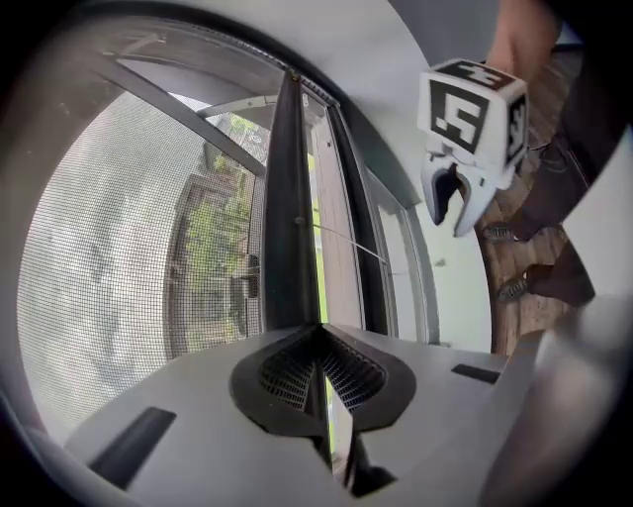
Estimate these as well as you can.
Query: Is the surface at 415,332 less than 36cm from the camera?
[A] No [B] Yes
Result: A
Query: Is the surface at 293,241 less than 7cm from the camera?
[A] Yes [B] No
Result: B
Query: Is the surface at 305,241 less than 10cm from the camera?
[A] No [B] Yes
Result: A
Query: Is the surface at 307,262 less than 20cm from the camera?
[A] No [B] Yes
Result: B
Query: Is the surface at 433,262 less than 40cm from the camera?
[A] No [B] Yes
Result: A
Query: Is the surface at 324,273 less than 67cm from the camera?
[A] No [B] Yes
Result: B
